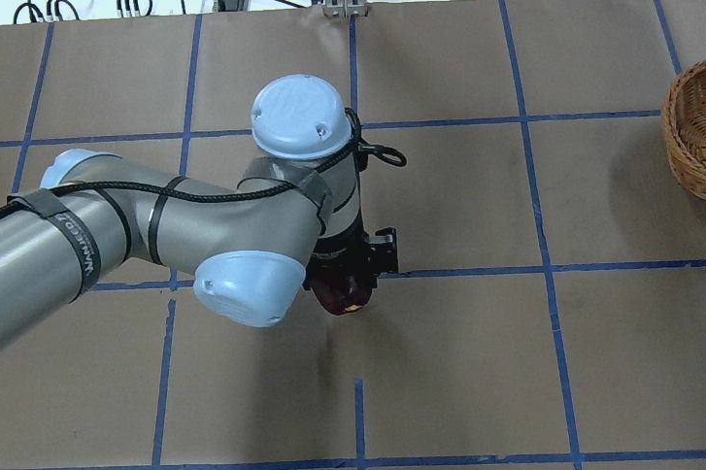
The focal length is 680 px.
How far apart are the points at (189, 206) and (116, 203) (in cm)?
5.4
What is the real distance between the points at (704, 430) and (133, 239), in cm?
66.2
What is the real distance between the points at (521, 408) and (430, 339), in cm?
13.5
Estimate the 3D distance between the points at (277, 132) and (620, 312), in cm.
53.4
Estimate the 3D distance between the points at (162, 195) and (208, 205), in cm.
3.7
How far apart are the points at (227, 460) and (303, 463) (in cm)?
9.0
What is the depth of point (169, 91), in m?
1.03
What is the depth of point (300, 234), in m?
0.52
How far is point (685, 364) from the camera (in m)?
0.81
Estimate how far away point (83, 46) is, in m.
1.08
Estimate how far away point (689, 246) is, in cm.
87.3
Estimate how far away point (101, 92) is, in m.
1.04
